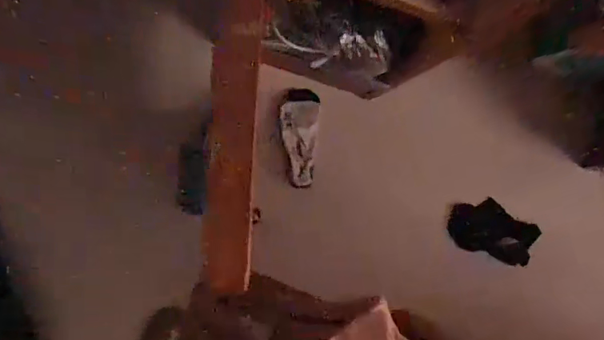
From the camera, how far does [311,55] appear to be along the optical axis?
2.737 feet

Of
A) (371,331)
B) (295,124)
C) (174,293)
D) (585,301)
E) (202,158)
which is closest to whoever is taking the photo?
(371,331)

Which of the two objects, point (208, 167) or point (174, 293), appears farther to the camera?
point (208, 167)

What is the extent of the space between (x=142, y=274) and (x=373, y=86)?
1.588 feet

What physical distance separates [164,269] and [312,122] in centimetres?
39.8

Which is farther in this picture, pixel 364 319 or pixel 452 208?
pixel 452 208

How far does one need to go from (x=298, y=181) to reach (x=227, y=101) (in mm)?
213

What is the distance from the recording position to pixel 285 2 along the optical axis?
798 millimetres

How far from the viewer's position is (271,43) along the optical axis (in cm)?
82.4

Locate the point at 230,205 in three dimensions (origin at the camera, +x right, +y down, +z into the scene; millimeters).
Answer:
(-130, 63, 868)

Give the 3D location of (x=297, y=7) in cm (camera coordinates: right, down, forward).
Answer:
(-0.8, -26.6, 80.1)

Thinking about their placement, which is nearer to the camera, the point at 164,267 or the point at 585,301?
the point at 164,267

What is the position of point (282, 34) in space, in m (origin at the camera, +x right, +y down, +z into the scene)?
(-0.034, -0.227, 0.821)

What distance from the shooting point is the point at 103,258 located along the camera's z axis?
0.69m

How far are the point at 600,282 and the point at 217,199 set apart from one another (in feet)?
5.09

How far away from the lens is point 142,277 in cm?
72.7

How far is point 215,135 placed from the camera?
0.85 m

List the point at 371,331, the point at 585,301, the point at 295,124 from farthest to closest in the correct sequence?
the point at 585,301 → the point at 295,124 → the point at 371,331

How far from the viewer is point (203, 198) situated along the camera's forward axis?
0.84m

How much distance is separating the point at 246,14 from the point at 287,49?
0.290 feet

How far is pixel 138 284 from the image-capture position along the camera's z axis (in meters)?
0.72

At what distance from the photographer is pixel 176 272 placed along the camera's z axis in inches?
30.35

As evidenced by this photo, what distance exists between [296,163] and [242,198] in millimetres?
142
